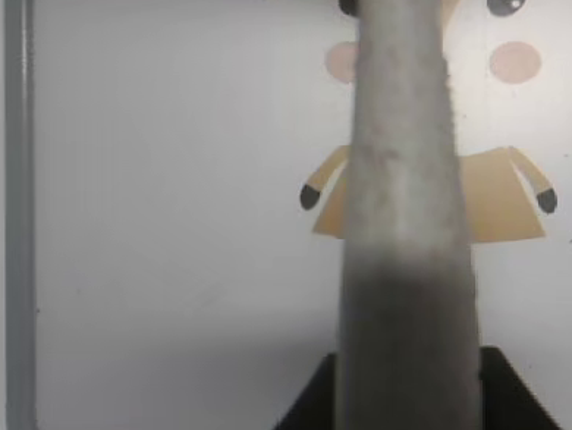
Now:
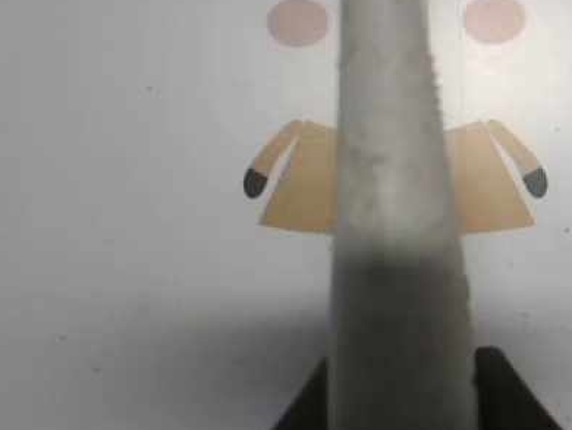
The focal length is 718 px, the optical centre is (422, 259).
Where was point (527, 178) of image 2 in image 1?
[539, 196]
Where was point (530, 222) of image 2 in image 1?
[541, 234]
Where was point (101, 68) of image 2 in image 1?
[180, 96]
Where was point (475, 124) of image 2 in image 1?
[497, 149]
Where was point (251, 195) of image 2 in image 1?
[306, 208]
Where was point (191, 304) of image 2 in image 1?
[252, 298]
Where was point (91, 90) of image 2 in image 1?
[171, 115]
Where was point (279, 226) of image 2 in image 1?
[329, 233]
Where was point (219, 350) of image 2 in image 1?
[275, 337]
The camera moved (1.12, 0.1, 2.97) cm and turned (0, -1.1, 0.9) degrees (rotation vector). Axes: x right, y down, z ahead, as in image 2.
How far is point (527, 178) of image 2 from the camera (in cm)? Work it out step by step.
Match in image 1: (539, 196)
Lens distortion: small
Corrected for the turn = (539, 196) rotated by (0, 1.1, -0.9) degrees = (552, 194)
Disparity in x = 552 - 527 = 25 px
Pixels from centre = 552 - 422 = 130 px
Depth = (focal length * move right - pixels from centre * move ahead) / disparity = (718 * 1.12 - 130 * 2.97) / 25 = (804.16 - 386.1) / 25 = 418.06 / 25 = 16.7 cm
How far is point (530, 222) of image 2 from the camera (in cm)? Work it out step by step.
Match in image 1: (541, 234)
Lens distortion: small
Corrected for the turn = (541, 234) rotated by (0, 1.1, -0.9) degrees = (555, 232)
Disparity in x = 555 - 530 = 25 px
Pixels from centre = 555 - 422 = 133 px
Depth = (focal length * move right - pixels from centre * move ahead) / disparity = (718 * 1.12 - 133 * 2.97) / 25 = (804.16 - 395.01) / 25 = 409.15 / 25 = 16.4 cm
